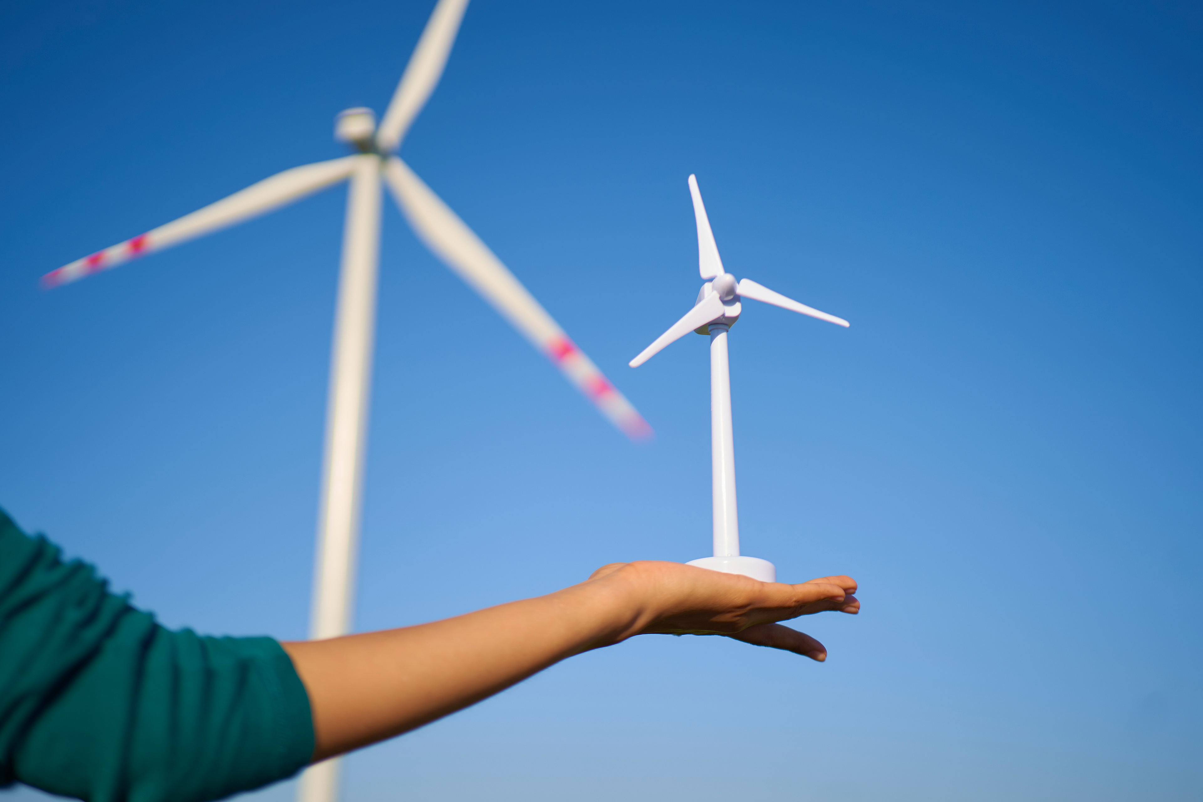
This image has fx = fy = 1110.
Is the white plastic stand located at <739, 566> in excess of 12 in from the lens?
yes
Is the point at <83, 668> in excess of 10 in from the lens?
no
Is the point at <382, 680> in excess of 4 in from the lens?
yes
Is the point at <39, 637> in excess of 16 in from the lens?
no
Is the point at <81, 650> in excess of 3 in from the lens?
yes
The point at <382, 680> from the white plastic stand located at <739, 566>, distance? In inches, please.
approximately 22.6 in
